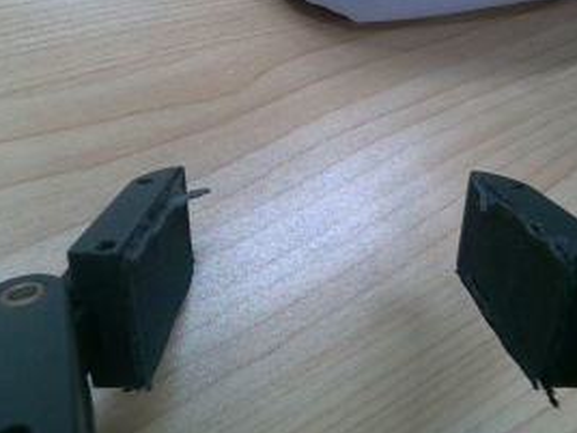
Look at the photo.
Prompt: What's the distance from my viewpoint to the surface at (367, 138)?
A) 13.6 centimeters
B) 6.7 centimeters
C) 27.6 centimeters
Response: A

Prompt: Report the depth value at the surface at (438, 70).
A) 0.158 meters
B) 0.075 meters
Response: A

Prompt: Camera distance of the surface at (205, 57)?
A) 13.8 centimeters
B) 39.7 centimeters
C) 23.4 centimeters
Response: A

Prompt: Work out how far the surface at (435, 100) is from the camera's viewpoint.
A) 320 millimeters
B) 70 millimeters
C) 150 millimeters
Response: C

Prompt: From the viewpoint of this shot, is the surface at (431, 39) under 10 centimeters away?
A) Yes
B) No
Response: B

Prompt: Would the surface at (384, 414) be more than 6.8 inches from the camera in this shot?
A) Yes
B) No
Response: B

